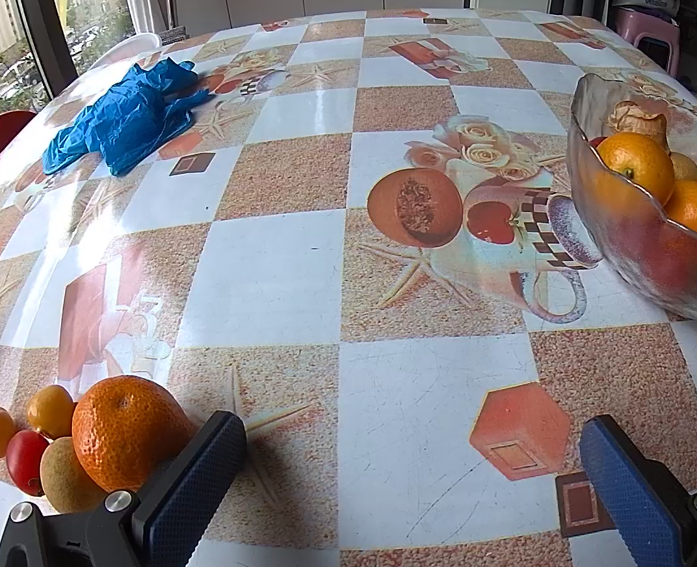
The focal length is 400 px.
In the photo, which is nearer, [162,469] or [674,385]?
[162,469]

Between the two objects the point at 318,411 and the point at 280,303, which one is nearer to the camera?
the point at 318,411

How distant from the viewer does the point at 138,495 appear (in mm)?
71

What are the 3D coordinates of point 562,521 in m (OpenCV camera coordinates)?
(0.057, 0.067, 0.086)

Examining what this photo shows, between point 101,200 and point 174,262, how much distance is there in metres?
0.101

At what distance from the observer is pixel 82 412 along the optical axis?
9.5 centimetres

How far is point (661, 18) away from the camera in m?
0.901

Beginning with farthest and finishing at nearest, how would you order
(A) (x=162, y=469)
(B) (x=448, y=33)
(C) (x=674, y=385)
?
(B) (x=448, y=33) → (C) (x=674, y=385) → (A) (x=162, y=469)

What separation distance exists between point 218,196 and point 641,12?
1627 mm

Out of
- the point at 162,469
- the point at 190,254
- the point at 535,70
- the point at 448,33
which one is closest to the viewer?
the point at 162,469

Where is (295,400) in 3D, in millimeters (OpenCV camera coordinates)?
(-17, 36, 122)

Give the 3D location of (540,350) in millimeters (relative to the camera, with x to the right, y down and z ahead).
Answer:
(63, 22, 121)

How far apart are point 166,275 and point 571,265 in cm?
17.0

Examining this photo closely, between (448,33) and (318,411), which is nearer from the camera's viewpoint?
(318,411)

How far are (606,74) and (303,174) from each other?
11.04 inches

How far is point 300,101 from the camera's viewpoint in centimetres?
25.1

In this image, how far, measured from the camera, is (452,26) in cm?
34.8

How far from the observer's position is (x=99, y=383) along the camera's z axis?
10.4 centimetres

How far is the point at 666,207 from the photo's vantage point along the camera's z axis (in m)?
0.118

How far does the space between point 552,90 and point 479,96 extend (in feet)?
0.207

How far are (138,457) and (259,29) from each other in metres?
0.465

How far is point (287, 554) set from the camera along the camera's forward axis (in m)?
0.092

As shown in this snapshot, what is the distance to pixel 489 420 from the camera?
0.109 metres
